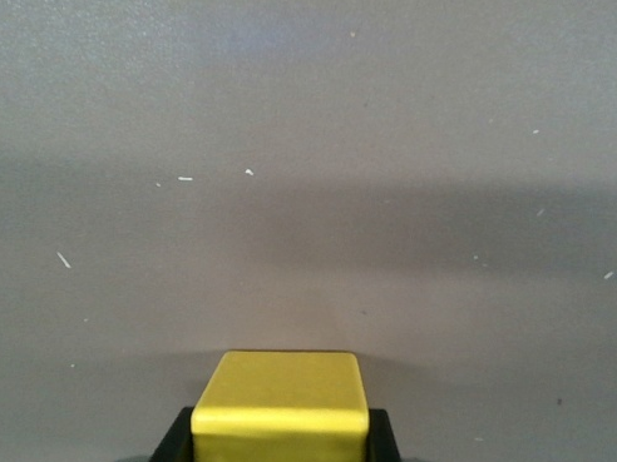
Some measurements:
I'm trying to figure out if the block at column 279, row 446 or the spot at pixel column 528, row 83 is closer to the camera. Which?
block at column 279, row 446
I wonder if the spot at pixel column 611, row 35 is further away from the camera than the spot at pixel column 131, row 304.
no
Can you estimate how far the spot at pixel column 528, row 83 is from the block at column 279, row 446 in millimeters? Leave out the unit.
135
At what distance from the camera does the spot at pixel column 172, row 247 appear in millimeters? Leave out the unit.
173
